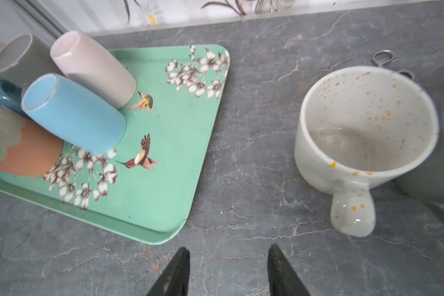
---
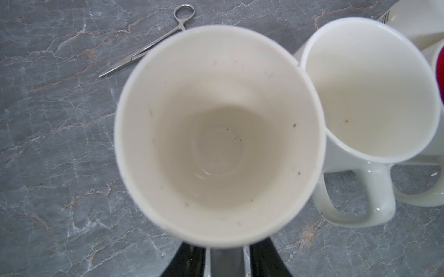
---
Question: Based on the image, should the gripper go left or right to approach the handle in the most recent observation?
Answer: right

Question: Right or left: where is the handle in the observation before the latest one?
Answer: right

